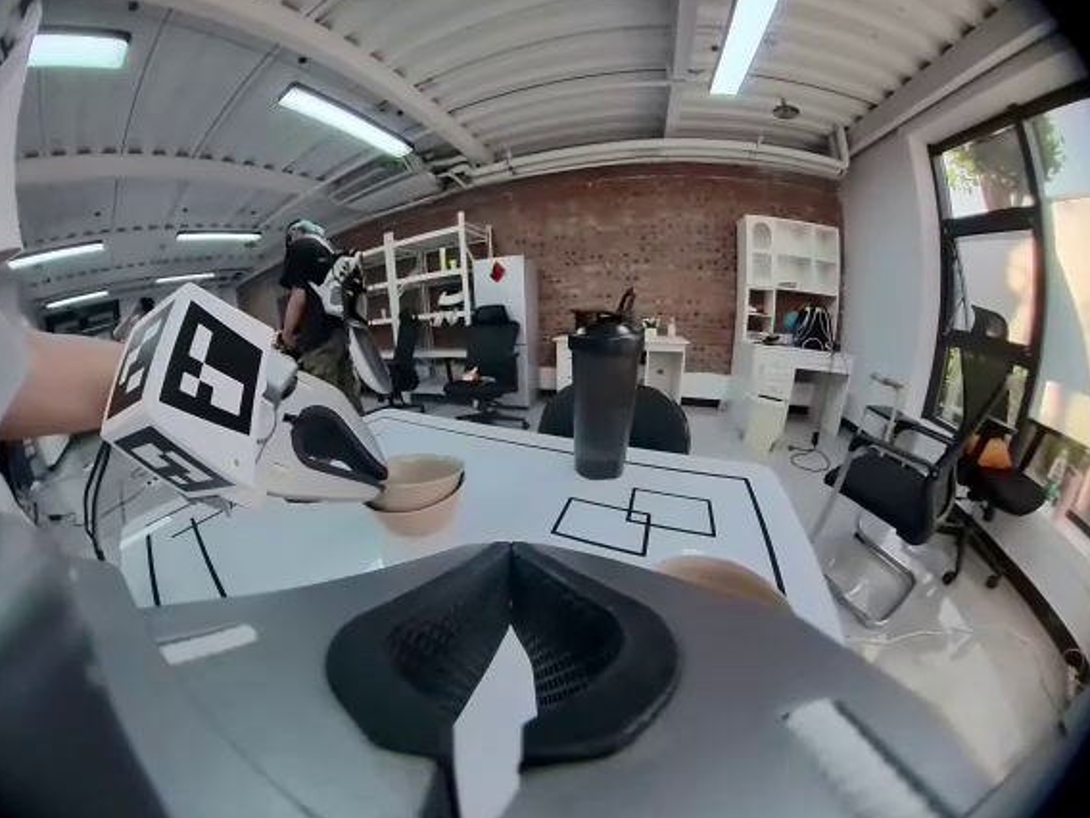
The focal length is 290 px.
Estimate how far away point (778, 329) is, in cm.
219.3
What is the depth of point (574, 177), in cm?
265.8
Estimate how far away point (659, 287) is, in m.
2.691
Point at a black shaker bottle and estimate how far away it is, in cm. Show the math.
Location: (609, 346)
Edges: (574, 384), (636, 384)
Size in the image = 636 − 574 = 62 px
Physical size ≈ 7.3 cm
Distance from the camera = focal length × physical size / size in the image = 290 × 7.3 / 62 = 34.1 cm
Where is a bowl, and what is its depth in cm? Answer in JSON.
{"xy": [428, 486], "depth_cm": 25.3}
